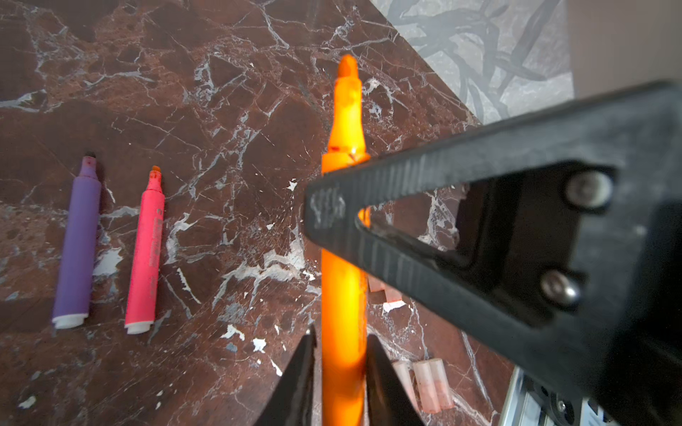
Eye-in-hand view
Input: Pulling the large red-pink pen seen at 146,250 to centre it in the picture: is the leading edge its left or right side?
Output: right
Input: Which border of the image, right or left, is farther from the purple pen seen at 77,243?
Output: right
